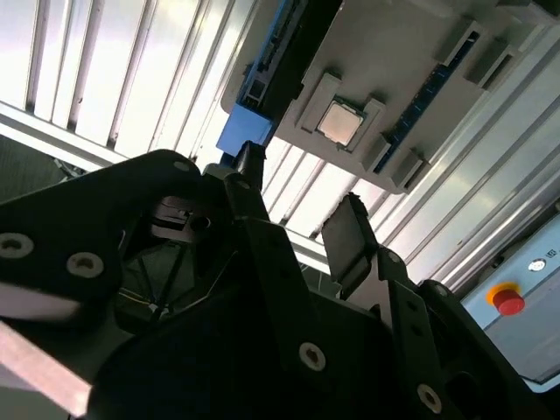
distance from camera to the point at (151, 56)	0.309 metres
the point at (61, 167) depth (from camera)	1.277 metres
the point at (421, 211) depth	0.385 metres
the point at (172, 62) distance from viewpoint	0.311 metres
Distance (the point at (172, 62), the point at (275, 262))	0.287 metres
sensor-to-point at (28, 37) distance	0.302 metres
depth to the point at (275, 262)	0.081 metres
sensor-to-point at (462, 69) distance	0.296 metres
